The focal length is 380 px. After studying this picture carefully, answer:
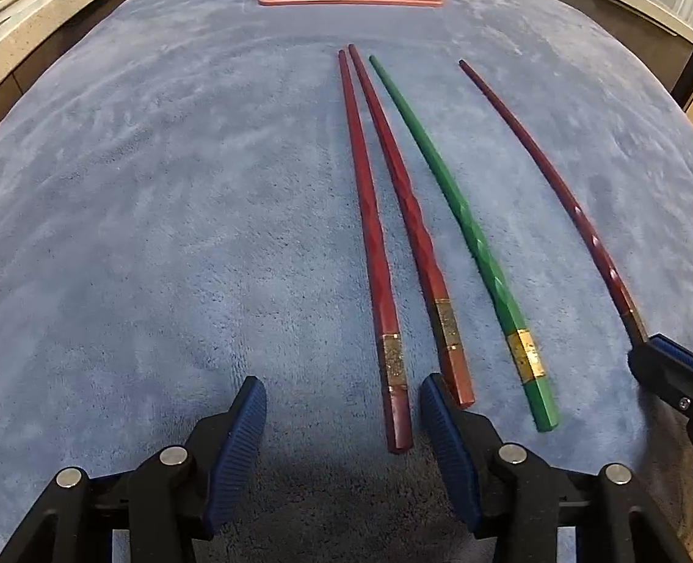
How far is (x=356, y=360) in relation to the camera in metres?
0.128

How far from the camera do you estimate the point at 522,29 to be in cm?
29.5

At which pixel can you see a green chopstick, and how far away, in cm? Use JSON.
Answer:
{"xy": [471, 229], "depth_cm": 15.5}

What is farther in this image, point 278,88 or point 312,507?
point 278,88

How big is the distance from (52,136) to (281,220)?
0.614ft

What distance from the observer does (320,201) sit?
0.160 meters

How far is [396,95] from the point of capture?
202mm

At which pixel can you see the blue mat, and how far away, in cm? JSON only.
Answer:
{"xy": [126, 224], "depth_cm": 14.9}

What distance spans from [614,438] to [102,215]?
0.817 ft

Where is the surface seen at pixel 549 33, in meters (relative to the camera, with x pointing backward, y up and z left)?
(-0.304, 0.275, -0.226)

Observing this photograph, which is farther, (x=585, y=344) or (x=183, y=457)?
(x=585, y=344)

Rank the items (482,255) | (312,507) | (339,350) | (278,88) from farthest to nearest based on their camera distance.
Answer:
(278,88), (482,255), (339,350), (312,507)

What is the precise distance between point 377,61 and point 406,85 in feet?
0.104

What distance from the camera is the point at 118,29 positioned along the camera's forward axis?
26.8 centimetres

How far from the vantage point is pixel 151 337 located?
12.5 cm

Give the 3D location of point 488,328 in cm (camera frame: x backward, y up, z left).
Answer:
(-13.6, -1.8, -5.4)

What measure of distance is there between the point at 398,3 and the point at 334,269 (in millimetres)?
308

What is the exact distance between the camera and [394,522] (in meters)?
0.102

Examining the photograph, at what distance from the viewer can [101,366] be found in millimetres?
118
